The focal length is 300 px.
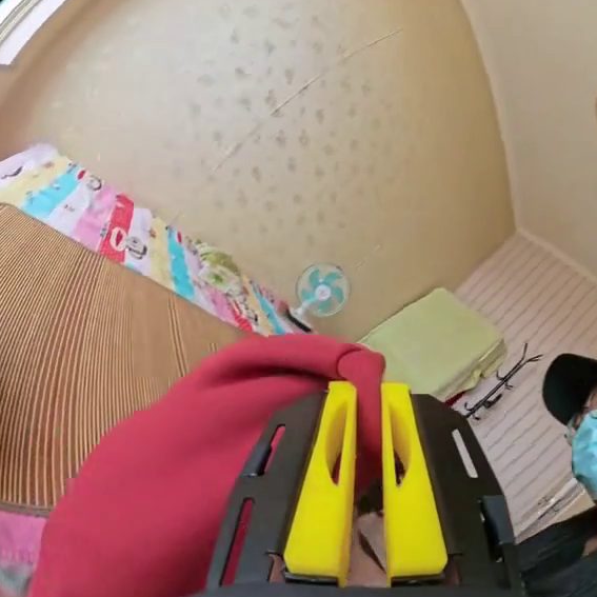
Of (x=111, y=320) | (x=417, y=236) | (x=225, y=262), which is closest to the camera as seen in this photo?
(x=111, y=320)

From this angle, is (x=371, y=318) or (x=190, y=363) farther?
(x=371, y=318)

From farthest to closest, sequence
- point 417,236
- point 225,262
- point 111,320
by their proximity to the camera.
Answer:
point 417,236, point 225,262, point 111,320

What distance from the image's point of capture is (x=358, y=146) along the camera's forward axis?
2427 millimetres

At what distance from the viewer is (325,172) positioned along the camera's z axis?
246.5 centimetres

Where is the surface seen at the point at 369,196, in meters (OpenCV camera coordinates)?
(0.600, -0.963, 2.687)

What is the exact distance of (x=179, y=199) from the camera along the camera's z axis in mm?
2173

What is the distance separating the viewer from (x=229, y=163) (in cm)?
219.4

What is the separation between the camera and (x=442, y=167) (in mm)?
2720

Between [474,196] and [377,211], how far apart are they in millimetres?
1292

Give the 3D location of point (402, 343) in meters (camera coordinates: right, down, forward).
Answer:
(1.226, 0.508, 3.339)

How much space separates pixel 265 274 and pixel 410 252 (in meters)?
1.578

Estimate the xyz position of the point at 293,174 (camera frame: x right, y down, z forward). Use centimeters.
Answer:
(-7.7, -100.7, 239.3)

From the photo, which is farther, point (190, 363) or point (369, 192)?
point (369, 192)

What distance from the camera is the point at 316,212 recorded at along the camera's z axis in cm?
261.5

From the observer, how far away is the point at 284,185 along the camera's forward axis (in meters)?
2.418

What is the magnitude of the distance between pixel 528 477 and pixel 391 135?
3.797m

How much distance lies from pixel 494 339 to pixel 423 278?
44.11 inches

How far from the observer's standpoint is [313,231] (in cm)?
269.0

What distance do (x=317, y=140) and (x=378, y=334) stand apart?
228.6cm

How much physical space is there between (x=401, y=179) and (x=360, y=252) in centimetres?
81.5

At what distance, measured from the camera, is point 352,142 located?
2.394 m

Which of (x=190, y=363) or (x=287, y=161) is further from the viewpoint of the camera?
(x=287, y=161)
